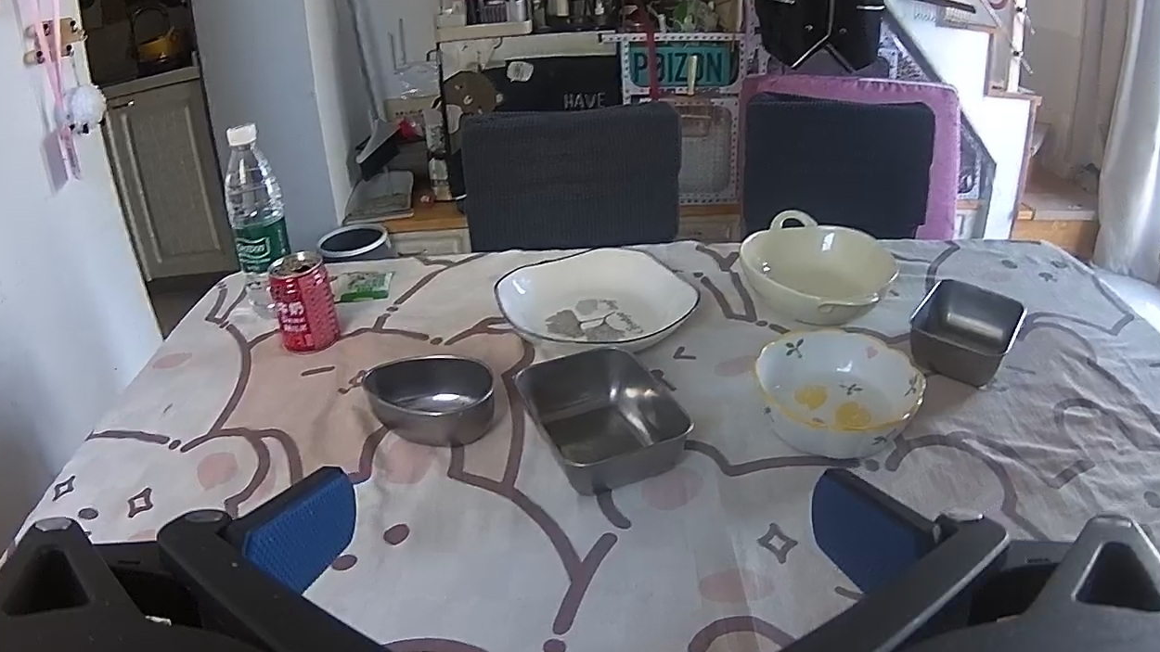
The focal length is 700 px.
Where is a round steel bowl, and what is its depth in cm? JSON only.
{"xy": [418, 390], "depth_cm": 62.4}
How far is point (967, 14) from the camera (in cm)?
208.3
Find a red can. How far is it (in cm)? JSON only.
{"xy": [299, 277], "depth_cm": 68.5}
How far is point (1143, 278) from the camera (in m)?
2.358
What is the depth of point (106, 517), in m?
0.484
